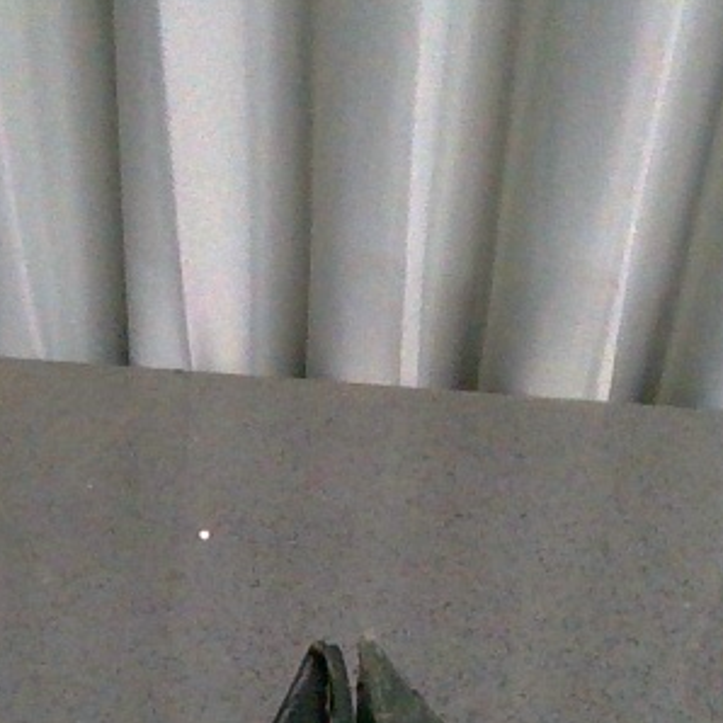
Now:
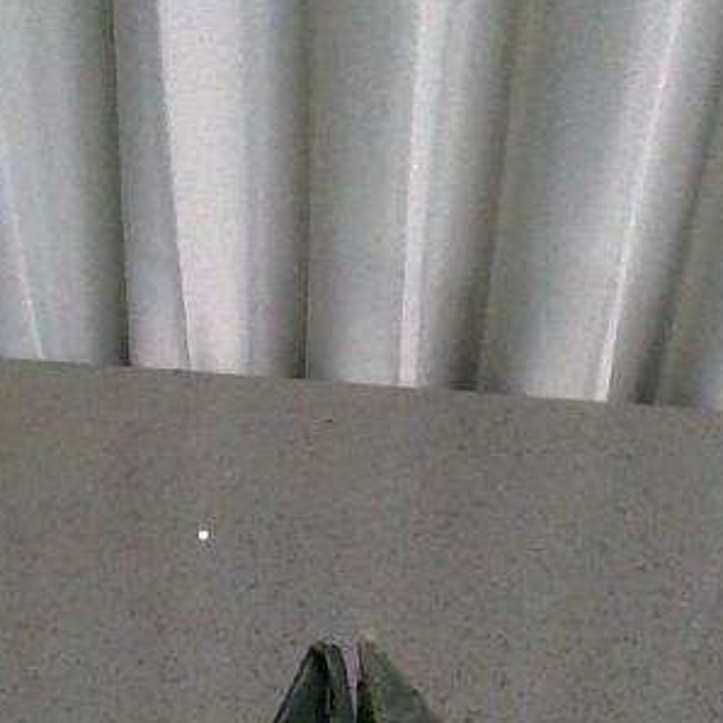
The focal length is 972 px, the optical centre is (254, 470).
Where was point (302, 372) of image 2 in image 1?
[303, 372]
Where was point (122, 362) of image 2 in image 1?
[123, 362]
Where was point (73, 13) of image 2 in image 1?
[75, 11]
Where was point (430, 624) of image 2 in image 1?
[431, 624]
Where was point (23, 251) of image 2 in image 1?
[23, 249]
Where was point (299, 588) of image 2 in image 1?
[300, 588]
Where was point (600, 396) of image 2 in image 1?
[601, 397]
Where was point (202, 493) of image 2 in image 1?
[203, 493]
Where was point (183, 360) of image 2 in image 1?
[183, 359]
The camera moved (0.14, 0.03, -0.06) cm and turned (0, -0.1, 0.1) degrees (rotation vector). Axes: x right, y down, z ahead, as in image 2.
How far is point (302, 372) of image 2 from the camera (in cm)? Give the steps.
In image 1: (303, 372)
Lens distortion: small
With the camera's turn undone = (303, 372) rotated by (0, 0.1, -0.1) degrees = (305, 372)
Parallax in x = 305 - 302 = 3 px, too small to triangulate
Estimated depth: about 73.6 cm
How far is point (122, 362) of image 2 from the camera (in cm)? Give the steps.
In image 1: (123, 362)
Lens distortion: small
With the camera's turn undone = (123, 362) rotated by (0, 0.1, -0.1) degrees = (125, 362)
Parallax in x = 125 - 122 = 3 px, too small to triangulate
Estimated depth: about 74.7 cm
